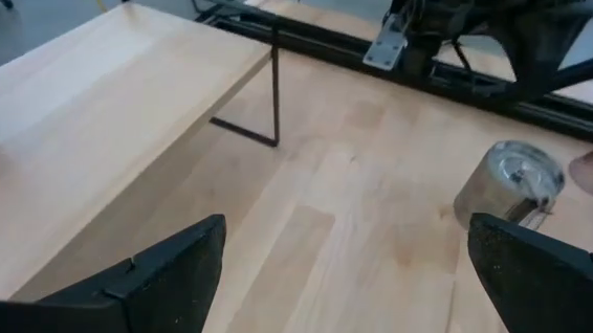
- depth at the surface at (15, 127) (inches): 11
- far object the surface at (139, 204) vs the surface at (92, 68): surface at (139, 204)
- the surface at (155, 281)/the surface at (363, 291) closer to camera: surface at (155, 281)
- depth of the surface at (225, 291) (inches): 13
